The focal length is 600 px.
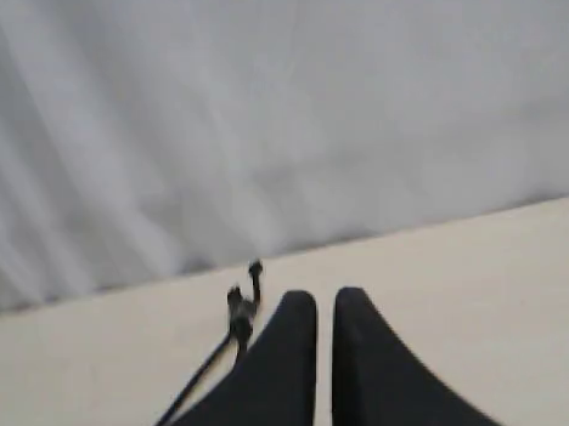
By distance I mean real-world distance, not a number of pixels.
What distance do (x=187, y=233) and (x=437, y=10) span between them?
1.315 ft

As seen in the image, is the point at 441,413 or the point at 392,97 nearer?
the point at 441,413

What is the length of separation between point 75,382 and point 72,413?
0.048 m

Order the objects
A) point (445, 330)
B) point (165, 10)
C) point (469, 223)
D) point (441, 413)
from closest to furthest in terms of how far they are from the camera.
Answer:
point (441, 413) < point (445, 330) < point (165, 10) < point (469, 223)

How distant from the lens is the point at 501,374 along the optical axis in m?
0.480

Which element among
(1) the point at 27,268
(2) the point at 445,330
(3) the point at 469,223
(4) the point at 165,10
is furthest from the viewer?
(1) the point at 27,268

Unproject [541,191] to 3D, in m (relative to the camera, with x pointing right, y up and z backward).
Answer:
(0.294, 0.025, -0.678)

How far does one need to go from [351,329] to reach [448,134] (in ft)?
1.957

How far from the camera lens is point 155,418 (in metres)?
0.566

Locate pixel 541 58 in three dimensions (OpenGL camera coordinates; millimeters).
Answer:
(264, 159, -606)

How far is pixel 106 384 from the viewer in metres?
0.636

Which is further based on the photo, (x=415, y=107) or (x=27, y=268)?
(x=27, y=268)

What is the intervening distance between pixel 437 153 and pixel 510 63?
0.122 metres

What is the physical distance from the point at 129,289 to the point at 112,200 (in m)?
0.127

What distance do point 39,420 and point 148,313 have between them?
0.166 metres

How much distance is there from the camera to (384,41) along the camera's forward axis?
24.31 inches

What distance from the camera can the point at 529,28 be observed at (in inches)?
23.36

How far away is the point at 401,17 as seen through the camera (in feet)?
1.981

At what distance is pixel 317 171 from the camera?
70.3 centimetres

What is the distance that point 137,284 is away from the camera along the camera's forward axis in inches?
32.06

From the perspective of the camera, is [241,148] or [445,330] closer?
[445,330]

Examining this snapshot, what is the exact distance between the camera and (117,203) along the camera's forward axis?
759mm

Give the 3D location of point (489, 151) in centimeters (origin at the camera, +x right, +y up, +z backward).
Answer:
(22.9, 6.9, -66.2)
